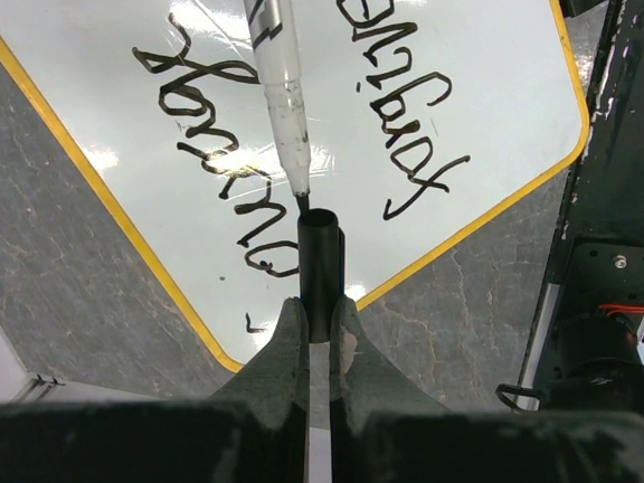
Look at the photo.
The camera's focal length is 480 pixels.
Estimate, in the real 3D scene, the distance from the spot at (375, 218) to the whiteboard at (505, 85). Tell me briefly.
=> The estimated distance from the whiteboard at (505, 85) to the spot at (375, 218) is 113 millimetres.
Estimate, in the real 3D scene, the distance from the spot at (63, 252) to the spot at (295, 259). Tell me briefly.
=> The estimated distance from the spot at (295, 259) to the spot at (63, 252) is 427 millimetres.
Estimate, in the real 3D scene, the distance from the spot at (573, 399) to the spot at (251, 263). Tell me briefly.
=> The estimated distance from the spot at (251, 263) to the spot at (573, 399) is 255 millimetres.
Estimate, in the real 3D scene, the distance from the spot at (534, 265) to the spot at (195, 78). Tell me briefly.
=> The estimated distance from the spot at (195, 78) to the spot at (534, 265) is 334 millimetres.
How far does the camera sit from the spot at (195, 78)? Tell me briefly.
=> The camera sees the spot at (195, 78) at a depth of 227 millimetres.
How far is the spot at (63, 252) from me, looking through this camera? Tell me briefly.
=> The spot at (63, 252) appears at a camera distance of 575 millimetres.
